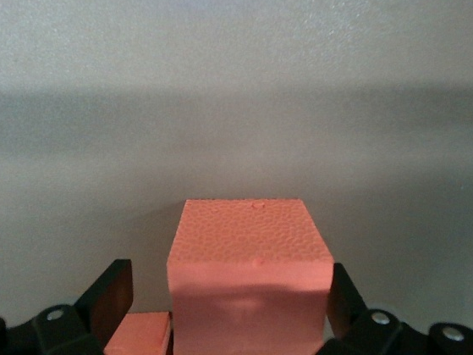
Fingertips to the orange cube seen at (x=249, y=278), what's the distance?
5.4cm
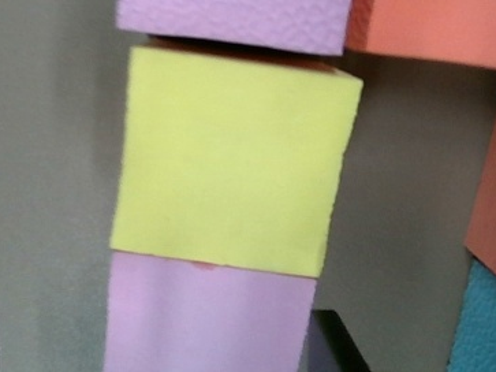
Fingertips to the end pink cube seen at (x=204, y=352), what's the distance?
1.6cm
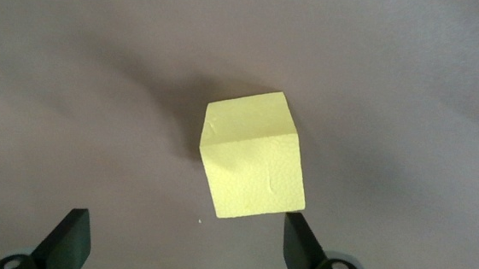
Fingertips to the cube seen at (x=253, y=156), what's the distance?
5.7cm
